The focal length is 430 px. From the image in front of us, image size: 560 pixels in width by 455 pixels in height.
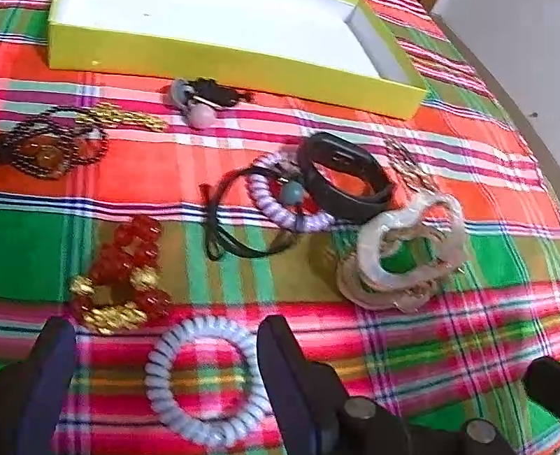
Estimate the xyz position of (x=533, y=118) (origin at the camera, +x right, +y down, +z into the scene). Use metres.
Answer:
(1.172, -0.454, 1.649)

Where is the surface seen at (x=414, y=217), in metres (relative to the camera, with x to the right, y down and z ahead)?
(0.073, -0.005, 0.223)

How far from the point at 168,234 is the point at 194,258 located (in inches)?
0.67

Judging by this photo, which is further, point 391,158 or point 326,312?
point 391,158

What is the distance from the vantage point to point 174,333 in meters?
0.166

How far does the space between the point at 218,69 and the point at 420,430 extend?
0.773 feet

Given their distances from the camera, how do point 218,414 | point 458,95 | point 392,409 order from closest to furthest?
point 218,414 → point 392,409 → point 458,95

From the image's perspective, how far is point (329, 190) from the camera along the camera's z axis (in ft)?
0.742

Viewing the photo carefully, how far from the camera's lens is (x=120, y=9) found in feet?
0.924

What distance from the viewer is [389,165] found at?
0.294 meters

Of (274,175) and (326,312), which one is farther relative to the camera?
(274,175)

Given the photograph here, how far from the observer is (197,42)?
0.236 m

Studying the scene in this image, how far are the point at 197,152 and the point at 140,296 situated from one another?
0.333ft

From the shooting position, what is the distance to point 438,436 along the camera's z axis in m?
0.080

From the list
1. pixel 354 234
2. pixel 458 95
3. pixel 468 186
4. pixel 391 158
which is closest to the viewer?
pixel 354 234

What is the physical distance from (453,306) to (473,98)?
11.15 inches

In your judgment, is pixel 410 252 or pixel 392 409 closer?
pixel 392 409

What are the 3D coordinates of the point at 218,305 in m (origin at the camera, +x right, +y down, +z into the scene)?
(-0.027, 0.035, 0.187)

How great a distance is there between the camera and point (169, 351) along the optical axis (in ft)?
0.526

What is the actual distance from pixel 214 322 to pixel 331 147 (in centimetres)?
13.1

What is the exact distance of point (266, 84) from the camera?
0.277 meters

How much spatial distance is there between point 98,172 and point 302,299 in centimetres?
11.8

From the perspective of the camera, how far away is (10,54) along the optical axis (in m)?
0.217
